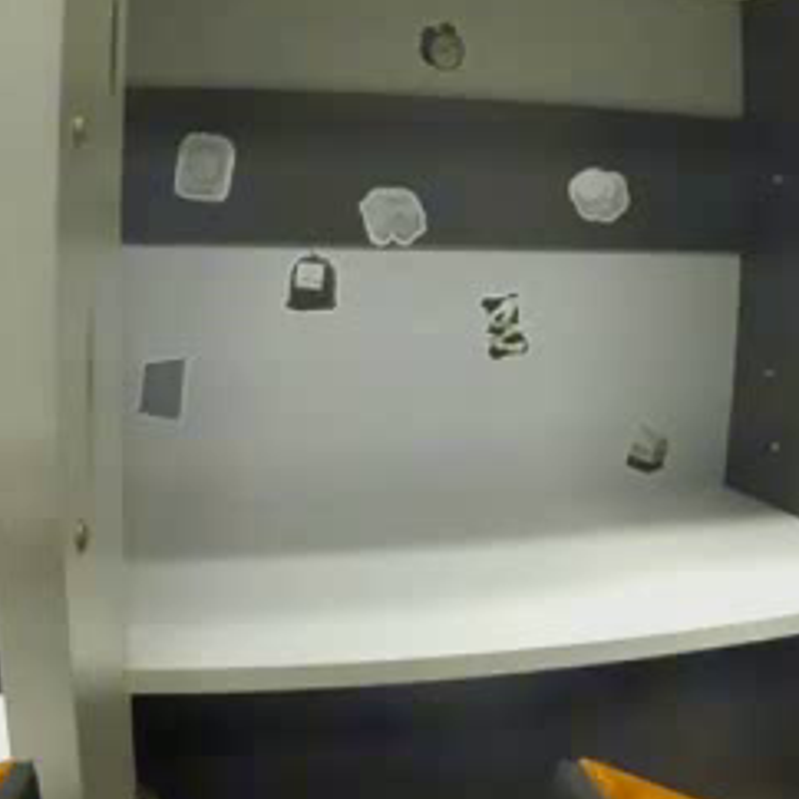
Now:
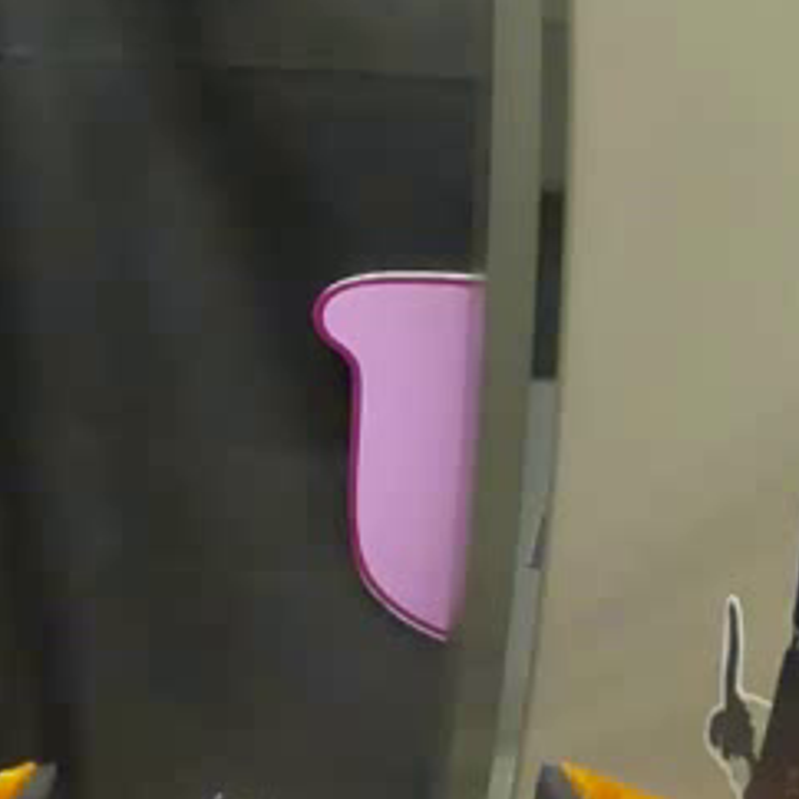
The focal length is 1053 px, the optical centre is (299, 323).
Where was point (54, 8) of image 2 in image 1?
out of view
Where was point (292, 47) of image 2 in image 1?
out of view
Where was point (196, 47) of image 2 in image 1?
out of view
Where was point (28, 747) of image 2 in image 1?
out of view
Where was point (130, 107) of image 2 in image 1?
out of view
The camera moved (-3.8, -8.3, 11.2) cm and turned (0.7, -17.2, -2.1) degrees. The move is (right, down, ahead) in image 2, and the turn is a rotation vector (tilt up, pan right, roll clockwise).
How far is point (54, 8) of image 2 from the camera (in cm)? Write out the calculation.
Same point in image 1: out of view, so can't triangulate
Estimated depth ≈ 64.7 cm
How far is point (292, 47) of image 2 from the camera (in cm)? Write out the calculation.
Same point in image 1: out of view, so can't triangulate
Estimated depth ≈ 63.4 cm
